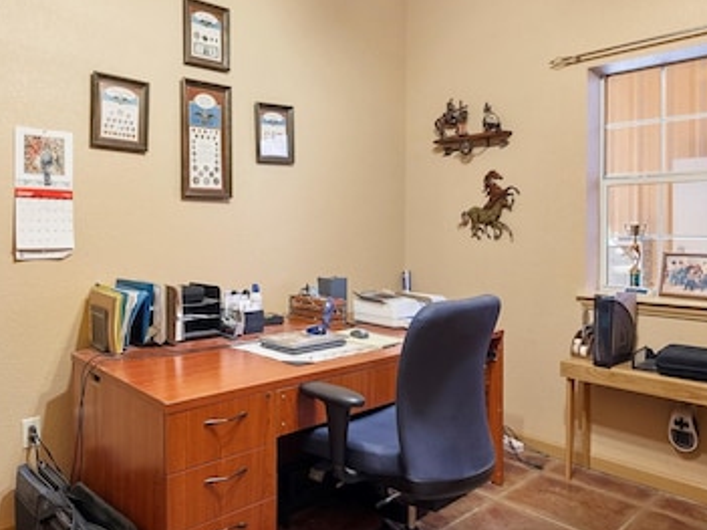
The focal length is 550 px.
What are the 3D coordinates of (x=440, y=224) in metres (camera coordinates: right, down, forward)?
(0.50, -0.26, 3.55)

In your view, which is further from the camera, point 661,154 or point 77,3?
point 661,154

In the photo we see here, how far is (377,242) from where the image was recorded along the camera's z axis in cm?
348

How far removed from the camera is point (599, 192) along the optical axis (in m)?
3.16

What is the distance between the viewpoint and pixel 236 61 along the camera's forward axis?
8.48 ft

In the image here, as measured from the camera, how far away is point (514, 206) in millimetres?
3271

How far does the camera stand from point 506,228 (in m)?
3.31

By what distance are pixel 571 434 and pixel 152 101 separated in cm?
250

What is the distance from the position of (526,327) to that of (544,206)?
66 cm

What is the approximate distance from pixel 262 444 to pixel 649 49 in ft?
8.25

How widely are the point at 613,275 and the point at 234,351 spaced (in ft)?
6.99

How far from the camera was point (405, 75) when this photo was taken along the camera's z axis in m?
3.63

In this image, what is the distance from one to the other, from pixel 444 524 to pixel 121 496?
4.51 ft

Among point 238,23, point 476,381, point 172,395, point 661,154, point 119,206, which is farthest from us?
point 661,154

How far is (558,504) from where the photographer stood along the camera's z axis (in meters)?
2.70

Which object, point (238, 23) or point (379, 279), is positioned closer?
point (238, 23)

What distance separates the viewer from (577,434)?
10.2 feet

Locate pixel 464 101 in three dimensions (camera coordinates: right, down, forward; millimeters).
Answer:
(621, -971, 3413)

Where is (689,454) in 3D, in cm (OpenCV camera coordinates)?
(146, 84, 285)

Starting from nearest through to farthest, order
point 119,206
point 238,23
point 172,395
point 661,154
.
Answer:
point 172,395 → point 119,206 → point 238,23 → point 661,154

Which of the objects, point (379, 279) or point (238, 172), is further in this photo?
point (379, 279)

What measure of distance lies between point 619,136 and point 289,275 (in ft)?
6.12

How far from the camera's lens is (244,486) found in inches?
64.9
